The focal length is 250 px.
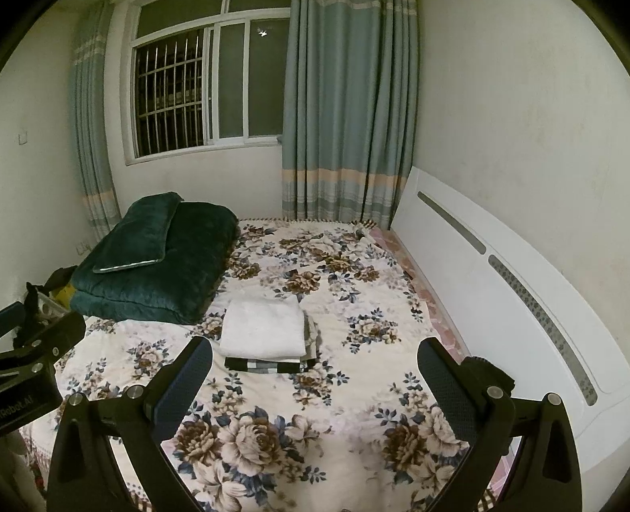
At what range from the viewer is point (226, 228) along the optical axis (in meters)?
1.272

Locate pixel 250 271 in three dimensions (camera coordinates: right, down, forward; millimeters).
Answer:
(-306, 74, 1149)

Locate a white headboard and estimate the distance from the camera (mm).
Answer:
(497, 284), 757 mm

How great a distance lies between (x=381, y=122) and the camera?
1421 millimetres

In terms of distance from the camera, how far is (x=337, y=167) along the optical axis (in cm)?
162.0

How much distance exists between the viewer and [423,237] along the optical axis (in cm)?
133.2

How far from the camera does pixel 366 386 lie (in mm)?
702

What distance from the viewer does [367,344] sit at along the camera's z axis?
0.843m

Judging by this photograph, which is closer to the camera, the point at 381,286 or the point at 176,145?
the point at 381,286

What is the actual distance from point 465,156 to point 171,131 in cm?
208.9

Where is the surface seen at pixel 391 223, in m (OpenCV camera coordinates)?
(0.576, -0.248, 1.812)

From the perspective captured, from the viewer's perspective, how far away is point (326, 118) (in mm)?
1447

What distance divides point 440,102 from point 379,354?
1.393 meters

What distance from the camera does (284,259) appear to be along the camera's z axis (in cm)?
124.6

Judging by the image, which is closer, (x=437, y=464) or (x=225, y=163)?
(x=437, y=464)

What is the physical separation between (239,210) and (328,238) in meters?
0.791

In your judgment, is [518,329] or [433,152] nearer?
[518,329]

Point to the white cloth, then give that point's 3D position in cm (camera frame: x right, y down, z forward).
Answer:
[263,326], at (-15.6, 21.0, 71.4)

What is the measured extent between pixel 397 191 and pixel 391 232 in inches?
12.25

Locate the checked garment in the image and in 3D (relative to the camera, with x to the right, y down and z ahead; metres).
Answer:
(268, 364), at (-0.150, 0.346, 0.733)
